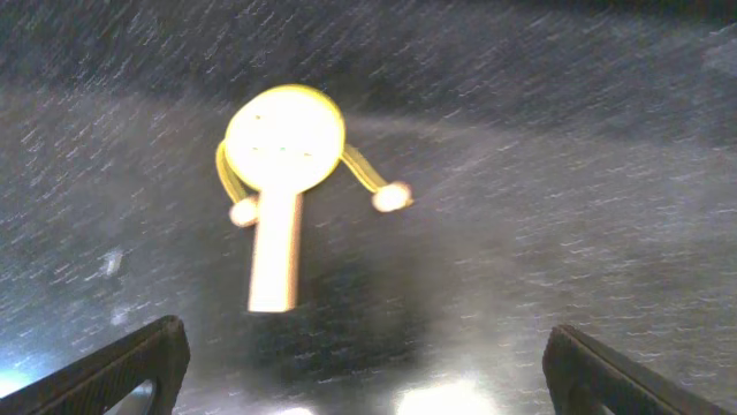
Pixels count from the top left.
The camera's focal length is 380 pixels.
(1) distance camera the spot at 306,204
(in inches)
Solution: About 6.9 in from the camera.
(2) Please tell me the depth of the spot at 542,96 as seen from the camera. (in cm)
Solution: 19.3 cm or so.
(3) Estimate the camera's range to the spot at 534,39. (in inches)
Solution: Estimated at 7.8 in.
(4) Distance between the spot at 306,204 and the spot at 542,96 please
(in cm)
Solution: roughly 13.2 cm
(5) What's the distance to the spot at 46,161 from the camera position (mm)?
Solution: Estimated at 171 mm.
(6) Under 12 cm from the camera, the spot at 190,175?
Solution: No.
